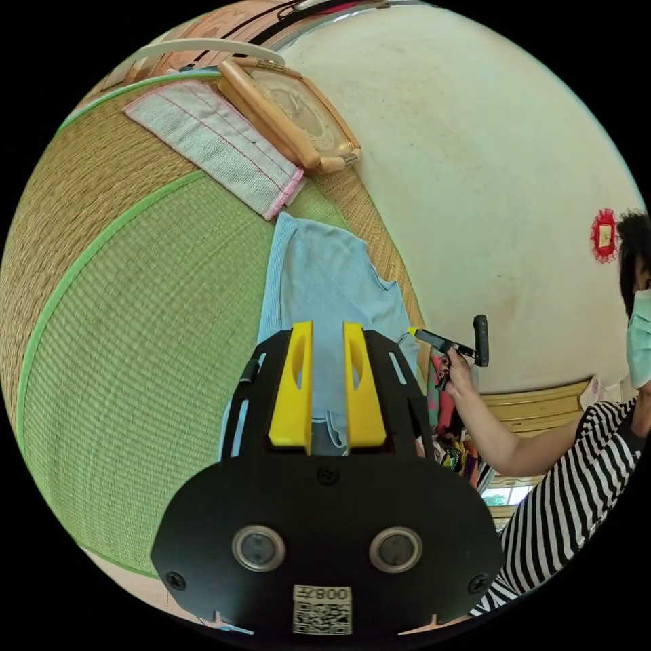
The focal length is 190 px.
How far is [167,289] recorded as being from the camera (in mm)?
158

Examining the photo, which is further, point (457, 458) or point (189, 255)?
point (457, 458)

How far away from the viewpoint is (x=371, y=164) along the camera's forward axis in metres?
0.523

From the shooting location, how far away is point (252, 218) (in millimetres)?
247

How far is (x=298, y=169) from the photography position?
299mm

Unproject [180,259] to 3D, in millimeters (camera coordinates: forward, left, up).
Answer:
(168, 170, 81)

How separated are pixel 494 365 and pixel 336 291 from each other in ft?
4.935

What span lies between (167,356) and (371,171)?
31.24 inches

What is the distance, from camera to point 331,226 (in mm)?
385

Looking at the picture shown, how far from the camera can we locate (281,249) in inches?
10.76

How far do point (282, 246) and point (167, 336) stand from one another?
0.672ft

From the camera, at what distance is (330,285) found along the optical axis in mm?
379

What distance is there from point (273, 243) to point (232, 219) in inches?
2.87

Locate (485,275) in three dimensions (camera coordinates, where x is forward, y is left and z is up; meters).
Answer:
(0.684, -0.719, 0.255)

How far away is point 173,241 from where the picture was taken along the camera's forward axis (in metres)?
0.158

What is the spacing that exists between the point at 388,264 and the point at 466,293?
0.483 metres

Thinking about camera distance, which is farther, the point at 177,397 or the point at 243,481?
the point at 177,397

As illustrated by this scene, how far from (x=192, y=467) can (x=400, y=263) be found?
908mm

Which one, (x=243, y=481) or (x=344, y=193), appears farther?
(x=344, y=193)

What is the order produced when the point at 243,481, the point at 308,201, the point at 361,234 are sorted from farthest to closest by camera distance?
the point at 361,234 → the point at 308,201 → the point at 243,481

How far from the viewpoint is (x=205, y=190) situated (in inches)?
7.19

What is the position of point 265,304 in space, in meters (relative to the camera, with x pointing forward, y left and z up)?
(0.257, 0.090, 0.037)

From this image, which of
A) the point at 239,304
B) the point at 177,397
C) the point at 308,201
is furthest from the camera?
the point at 308,201
